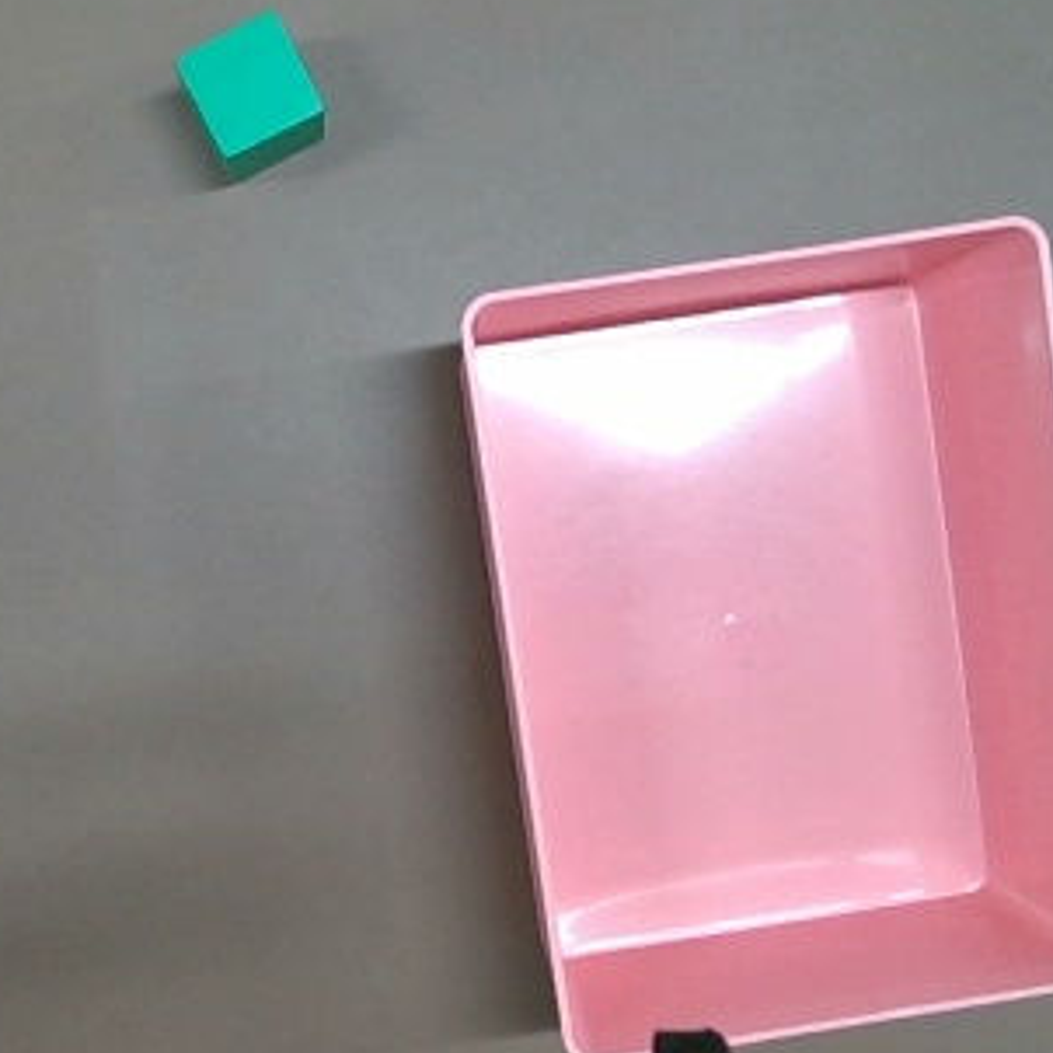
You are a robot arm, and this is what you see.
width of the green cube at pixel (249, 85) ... 4.8 cm
